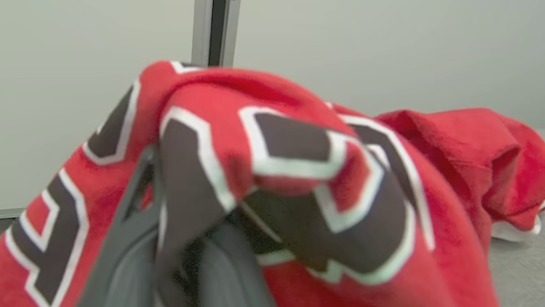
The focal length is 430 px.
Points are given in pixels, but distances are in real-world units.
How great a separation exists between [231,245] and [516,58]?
1023 millimetres

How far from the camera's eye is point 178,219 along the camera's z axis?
2.84 inches

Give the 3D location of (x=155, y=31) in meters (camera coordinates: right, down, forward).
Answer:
(-0.189, -0.198, 0.669)

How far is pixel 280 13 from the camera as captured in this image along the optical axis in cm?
72.9

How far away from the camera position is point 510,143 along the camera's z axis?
0.288 m

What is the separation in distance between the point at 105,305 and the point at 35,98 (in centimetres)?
70.0

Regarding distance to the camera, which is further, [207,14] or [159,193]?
[207,14]

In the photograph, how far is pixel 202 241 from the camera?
0.244ft

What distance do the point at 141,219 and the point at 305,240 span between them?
31 millimetres

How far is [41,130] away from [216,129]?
71.5 centimetres

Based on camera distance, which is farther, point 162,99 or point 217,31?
point 217,31

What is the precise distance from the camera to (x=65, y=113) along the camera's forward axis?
2.226 feet

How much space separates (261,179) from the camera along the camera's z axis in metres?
0.072

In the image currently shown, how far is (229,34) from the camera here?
2.347 ft

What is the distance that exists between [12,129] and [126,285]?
2.382 feet

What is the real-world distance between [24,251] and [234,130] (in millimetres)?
64

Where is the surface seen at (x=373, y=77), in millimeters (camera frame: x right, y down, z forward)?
(183, -144, 858)

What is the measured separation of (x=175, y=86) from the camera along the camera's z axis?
0.088 metres

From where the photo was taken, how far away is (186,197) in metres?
0.072

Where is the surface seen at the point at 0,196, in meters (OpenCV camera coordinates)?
(-0.495, 0.082, 0.706)

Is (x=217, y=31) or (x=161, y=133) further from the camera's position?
(x=217, y=31)
